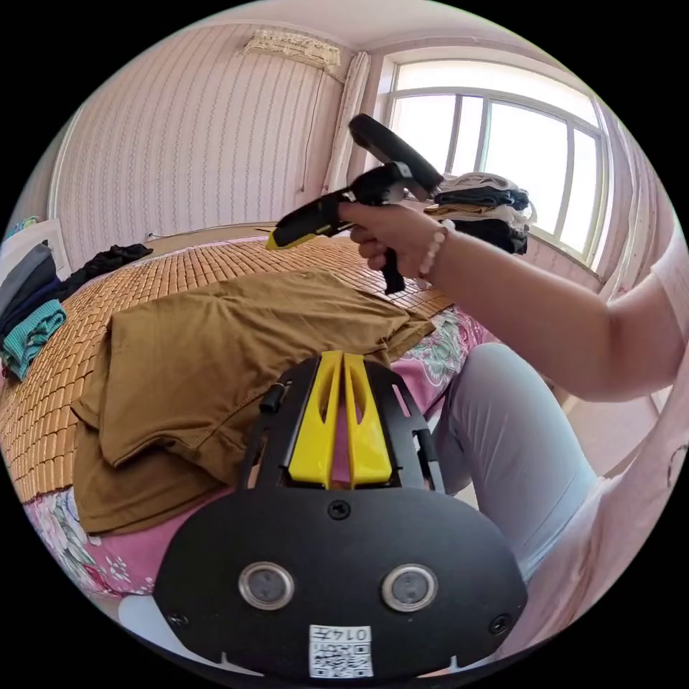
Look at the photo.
The point at (325,181) or the point at (318,327), which one's closer? Answer in a sentence.
Looking at the point at (318,327) and the point at (325,181), the camera sits closer to the point at (318,327).
If you measured from the camera, would the point at (186,437) or the point at (193,362) be closer? Answer in a sentence.
Of the point at (186,437) and the point at (193,362), nearest the camera position is the point at (186,437).
For this image, determine the depth of the point at (516,397). Answer in a sentence.
In this image, the depth of the point at (516,397) is roughly 25.4 cm.
what is distance of the point at (179,369) to the camera
Answer in a sentence.
The image puts the point at (179,369) at a depth of 18.8 cm.
Find the depth of the point at (461,364). Answer in a sentence.
The camera depth at the point at (461,364) is 36.6 cm.
